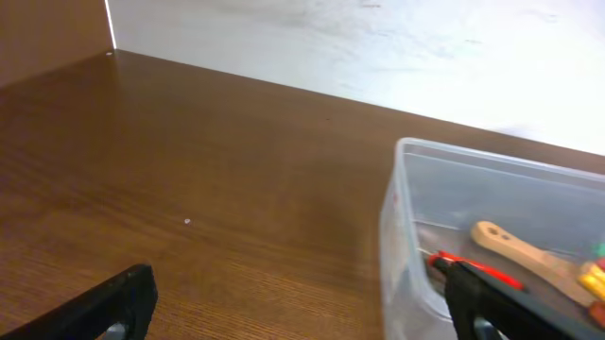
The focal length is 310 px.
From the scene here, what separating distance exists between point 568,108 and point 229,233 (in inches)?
23.78

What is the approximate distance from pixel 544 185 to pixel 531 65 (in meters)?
0.31

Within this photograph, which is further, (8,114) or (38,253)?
(8,114)

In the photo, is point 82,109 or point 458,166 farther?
point 82,109

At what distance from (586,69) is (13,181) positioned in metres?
0.80

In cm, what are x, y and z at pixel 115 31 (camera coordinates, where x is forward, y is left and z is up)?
(65.4, 40.6, 30.0)

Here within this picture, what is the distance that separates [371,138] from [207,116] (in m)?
0.27

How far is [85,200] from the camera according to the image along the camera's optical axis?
12.50 inches

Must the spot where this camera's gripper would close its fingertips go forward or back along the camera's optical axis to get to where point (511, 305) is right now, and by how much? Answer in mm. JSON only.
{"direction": "back", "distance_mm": 28}

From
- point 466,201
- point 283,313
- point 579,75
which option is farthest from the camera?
point 579,75

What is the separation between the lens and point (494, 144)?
53.9 cm

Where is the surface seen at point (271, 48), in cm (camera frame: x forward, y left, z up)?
(59.8, 6.3, 23.9)

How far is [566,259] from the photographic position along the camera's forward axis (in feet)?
1.10

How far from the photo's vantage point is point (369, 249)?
314 millimetres

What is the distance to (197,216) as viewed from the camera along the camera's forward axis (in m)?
0.32

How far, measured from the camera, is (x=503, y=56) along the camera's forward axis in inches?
20.01

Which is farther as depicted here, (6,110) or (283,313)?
(6,110)

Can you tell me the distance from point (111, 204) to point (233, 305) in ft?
0.58

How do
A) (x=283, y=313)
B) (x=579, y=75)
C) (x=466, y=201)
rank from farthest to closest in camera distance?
(x=579, y=75)
(x=466, y=201)
(x=283, y=313)

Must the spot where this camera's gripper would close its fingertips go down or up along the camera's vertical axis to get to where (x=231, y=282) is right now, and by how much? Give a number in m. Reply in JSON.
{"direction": "down", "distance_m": 0.063}

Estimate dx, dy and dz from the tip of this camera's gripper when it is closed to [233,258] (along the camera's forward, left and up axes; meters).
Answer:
(0.191, 0.065, -0.048)

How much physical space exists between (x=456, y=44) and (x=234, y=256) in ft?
1.61

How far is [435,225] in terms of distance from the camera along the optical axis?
1.160 ft

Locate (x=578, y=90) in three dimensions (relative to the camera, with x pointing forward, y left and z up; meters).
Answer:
(0.509, -0.459, 0.135)

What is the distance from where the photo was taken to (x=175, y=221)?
31.1 cm

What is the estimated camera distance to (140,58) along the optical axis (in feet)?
2.13

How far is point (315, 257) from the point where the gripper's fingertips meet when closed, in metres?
0.21
